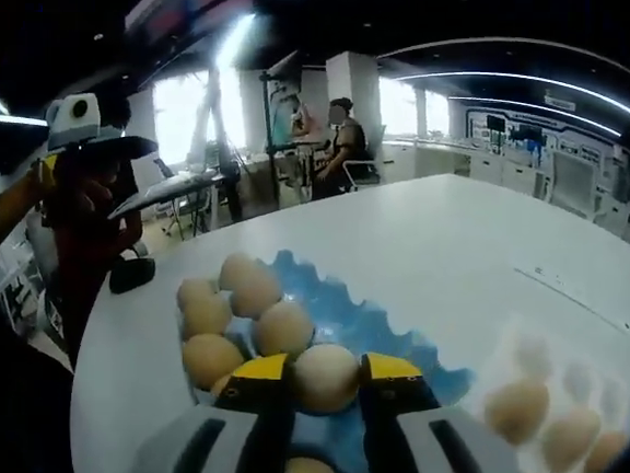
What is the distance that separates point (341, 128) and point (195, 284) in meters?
1.92

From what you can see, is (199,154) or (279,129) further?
(279,129)

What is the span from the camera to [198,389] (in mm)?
107

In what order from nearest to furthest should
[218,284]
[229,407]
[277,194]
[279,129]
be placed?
1. [229,407]
2. [218,284]
3. [279,129]
4. [277,194]

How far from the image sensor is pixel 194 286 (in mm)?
187

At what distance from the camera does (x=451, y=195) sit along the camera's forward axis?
1.787ft

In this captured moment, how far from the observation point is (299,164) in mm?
2048

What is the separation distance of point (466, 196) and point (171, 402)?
28.11 inches

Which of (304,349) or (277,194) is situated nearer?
(304,349)

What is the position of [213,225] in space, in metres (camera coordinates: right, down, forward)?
(-0.821, -0.099, 1.743)

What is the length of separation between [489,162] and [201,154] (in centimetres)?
252.1

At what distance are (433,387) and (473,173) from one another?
2625 mm

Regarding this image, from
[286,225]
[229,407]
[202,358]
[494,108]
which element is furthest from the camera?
[494,108]

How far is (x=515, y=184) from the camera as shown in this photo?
157.4cm

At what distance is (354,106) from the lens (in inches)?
141.59

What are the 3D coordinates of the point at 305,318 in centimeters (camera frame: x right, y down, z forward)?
(-0.6, 5.3, 14.3)

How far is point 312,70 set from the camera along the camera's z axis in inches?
157.75

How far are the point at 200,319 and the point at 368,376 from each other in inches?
4.79

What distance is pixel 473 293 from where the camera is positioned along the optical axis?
0.20 meters

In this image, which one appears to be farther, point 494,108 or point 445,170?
point 494,108

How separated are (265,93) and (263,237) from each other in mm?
1506

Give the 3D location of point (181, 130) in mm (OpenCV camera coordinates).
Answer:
(-2442, -1935, 3353)

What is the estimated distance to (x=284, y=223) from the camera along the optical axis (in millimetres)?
444
